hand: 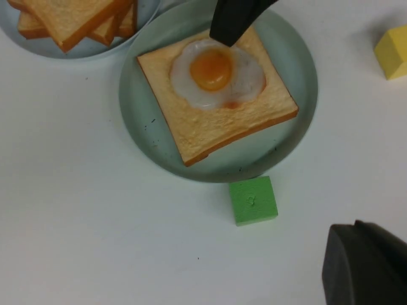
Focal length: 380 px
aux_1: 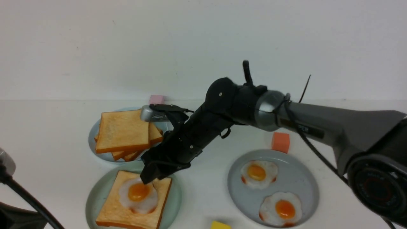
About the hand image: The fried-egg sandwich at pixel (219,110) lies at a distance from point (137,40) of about 10.9 cm.
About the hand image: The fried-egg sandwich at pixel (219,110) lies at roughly 34.8 cm from the camera.
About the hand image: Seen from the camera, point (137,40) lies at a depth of 37.5 cm.
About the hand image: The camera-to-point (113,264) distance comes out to 33.7 cm.
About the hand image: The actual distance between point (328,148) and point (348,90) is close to 6.1 cm.
